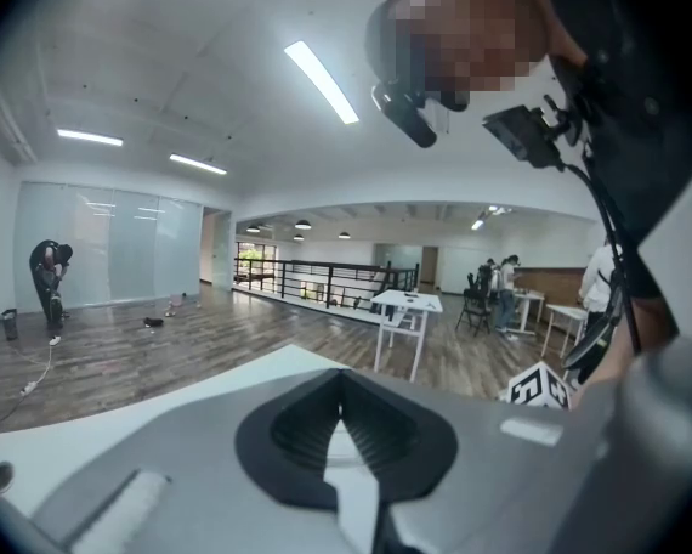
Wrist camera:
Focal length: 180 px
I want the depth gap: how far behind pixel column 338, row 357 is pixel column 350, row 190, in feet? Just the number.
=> 3.9
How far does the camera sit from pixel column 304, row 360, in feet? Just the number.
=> 1.6
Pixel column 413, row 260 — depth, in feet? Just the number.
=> 14.4
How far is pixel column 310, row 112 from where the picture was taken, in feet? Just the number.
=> 7.8
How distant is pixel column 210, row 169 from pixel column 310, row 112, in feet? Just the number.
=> 6.7
